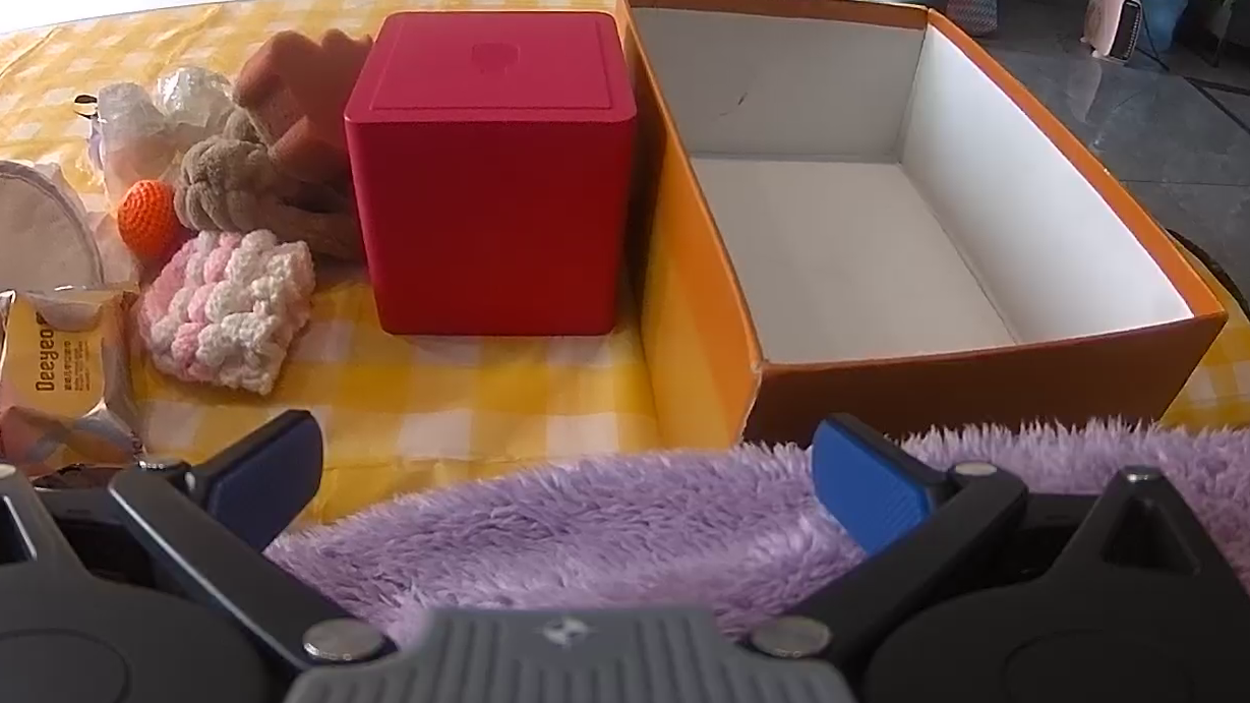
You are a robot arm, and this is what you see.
Please say whether the red box at (488, 128) appears left or right of the yellow packet in the photo.
right
If the robot picked up the yellow packet, which way would it have to carry it in the image to reach the red box at (488, 128), down or up?
up
Is the red box at (488, 128) broader than 5 centimetres?
Yes.
